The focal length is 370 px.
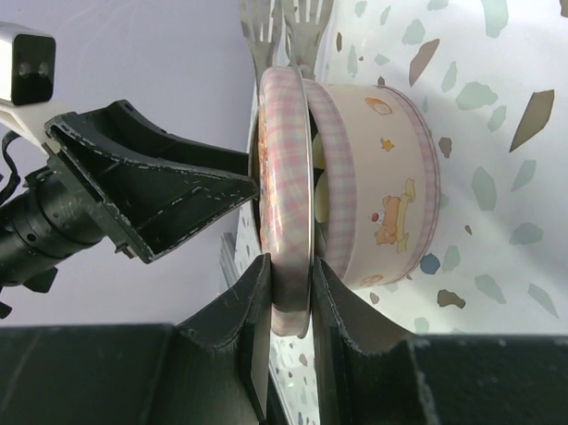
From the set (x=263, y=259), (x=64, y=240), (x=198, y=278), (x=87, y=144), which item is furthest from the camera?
(x=198, y=278)

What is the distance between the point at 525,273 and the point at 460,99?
0.09 metres

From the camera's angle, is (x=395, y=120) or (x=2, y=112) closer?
(x=395, y=120)

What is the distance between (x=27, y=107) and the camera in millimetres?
228

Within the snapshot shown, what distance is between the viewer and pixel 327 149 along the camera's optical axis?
148 mm

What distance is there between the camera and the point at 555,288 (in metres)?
0.14

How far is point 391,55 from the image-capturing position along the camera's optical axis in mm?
218

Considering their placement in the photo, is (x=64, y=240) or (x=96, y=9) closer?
(x=64, y=240)

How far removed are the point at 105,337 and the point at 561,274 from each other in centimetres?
16.2

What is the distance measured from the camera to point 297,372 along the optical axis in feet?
1.33

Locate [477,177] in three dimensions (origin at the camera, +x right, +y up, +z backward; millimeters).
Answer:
(91, 16, -168)

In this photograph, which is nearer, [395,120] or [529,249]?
[529,249]

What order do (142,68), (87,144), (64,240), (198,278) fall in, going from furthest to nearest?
(198,278) > (142,68) > (64,240) > (87,144)

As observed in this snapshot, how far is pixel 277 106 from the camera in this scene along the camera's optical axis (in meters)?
0.13

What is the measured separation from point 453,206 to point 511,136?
44 millimetres

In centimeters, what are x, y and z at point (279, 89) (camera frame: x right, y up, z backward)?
(-0.1, 4.5, -13.3)

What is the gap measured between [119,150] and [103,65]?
0.28 m

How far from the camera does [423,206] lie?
0.18 m

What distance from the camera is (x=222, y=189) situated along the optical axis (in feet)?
0.77

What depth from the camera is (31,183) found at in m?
0.25

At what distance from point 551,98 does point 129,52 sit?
1.456 feet

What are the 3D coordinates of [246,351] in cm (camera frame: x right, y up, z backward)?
(-0.6, -2.3, -6.0)
